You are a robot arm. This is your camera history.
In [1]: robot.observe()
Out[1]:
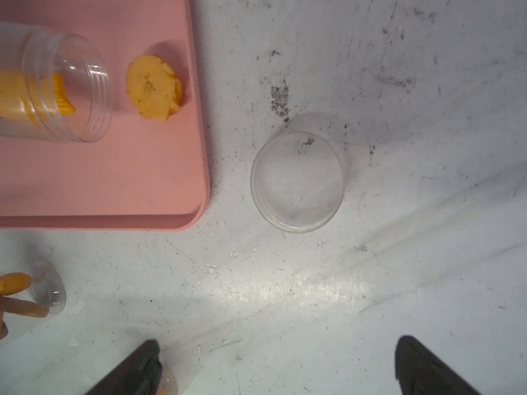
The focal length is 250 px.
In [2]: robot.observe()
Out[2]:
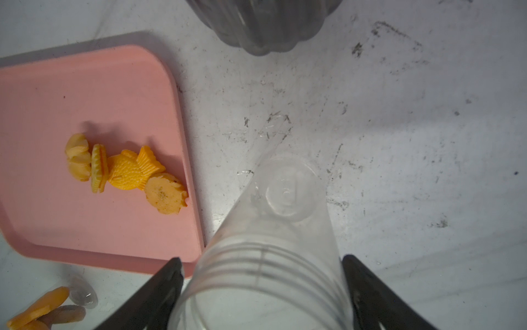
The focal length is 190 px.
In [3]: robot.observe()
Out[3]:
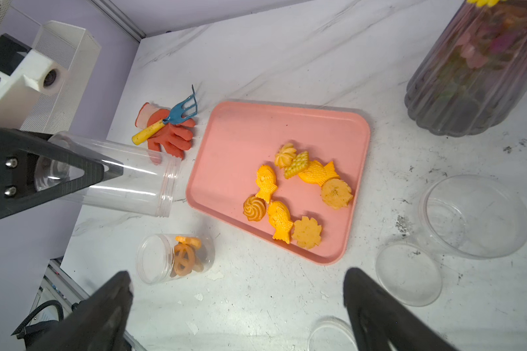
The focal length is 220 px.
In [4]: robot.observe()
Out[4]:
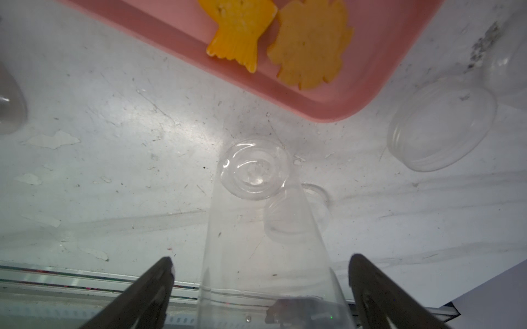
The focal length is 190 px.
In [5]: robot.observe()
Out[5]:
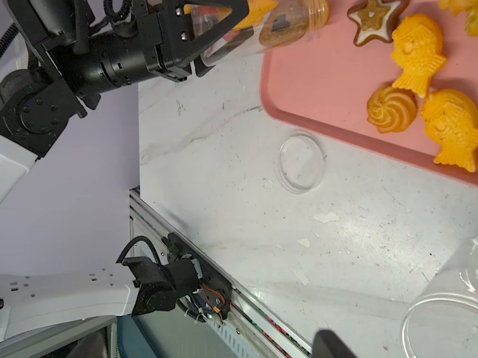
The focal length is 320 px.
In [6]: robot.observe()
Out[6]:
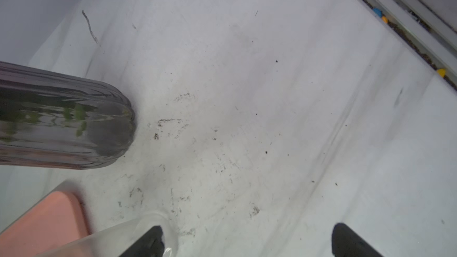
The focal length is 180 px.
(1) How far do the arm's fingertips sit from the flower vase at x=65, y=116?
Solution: around 19.5 cm
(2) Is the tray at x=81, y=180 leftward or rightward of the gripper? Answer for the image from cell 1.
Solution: left
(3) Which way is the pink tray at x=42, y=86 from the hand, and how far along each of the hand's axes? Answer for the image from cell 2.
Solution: 22.6 cm to the left, then 6.7 cm up, then 13.7 cm forward
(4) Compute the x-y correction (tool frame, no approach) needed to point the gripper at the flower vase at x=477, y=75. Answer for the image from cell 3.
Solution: 22.1 cm to the right, then 5.8 cm up
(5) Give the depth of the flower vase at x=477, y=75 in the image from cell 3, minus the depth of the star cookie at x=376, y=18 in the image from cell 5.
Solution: -7.2 cm
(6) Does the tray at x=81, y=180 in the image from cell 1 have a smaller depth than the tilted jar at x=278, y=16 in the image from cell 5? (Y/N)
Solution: Y
